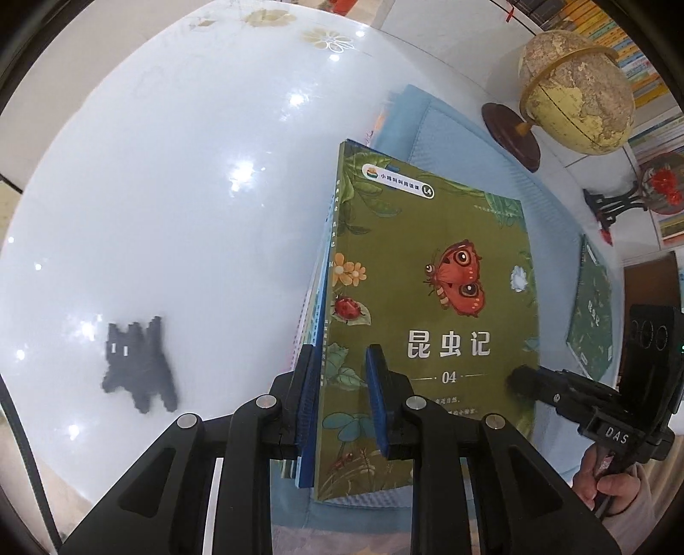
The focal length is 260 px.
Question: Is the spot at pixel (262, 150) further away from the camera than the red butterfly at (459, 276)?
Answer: Yes

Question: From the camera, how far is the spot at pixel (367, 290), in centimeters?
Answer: The camera is 14.6 centimeters from the spot at pixel (367, 290).

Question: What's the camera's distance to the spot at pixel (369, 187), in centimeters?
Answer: It's roughly 15.8 centimeters from the lens.

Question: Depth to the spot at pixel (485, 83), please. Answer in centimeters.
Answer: The depth is 31.8 centimeters.

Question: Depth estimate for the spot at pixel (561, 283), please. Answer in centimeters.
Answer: About 28.8 centimeters.

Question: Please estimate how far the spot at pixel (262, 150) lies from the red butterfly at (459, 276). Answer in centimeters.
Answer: Around 19.1 centimeters, point to point.

